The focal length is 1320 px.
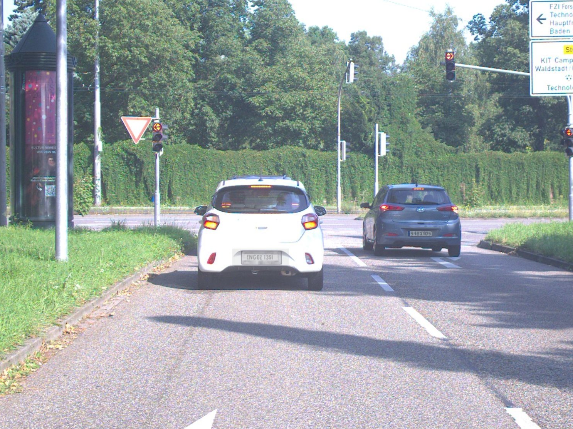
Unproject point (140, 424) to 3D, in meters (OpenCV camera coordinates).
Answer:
(-0.89, 1.27, 8.03)

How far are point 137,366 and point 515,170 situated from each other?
61.9 m

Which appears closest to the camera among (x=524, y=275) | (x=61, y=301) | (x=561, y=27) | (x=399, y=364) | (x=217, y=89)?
(x=399, y=364)

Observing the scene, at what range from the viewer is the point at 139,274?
1883cm

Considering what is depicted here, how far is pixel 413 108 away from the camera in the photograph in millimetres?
70653

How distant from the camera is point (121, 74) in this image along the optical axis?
223ft

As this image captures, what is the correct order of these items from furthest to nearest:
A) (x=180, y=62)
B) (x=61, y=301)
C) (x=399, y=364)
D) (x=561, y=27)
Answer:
1. (x=180, y=62)
2. (x=561, y=27)
3. (x=61, y=301)
4. (x=399, y=364)

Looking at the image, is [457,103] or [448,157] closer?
[448,157]

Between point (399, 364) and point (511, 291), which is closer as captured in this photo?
point (399, 364)

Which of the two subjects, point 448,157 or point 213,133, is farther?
point 213,133

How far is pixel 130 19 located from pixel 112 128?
5.59 meters

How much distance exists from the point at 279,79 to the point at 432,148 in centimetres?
1018

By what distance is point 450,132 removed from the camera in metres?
77.8

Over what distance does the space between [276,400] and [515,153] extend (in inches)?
2509

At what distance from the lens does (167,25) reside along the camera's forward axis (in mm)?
67454

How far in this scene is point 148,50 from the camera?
218ft

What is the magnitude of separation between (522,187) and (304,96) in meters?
12.7

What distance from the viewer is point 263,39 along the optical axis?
7832 centimetres

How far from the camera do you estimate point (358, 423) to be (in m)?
8.24

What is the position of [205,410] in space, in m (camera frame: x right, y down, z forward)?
(-0.53, 1.27, 8.62)

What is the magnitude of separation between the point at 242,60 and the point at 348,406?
66096 mm

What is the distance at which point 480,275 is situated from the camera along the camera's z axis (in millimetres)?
21208

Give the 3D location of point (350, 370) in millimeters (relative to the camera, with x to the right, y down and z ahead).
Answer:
(507, 1224, 10428)
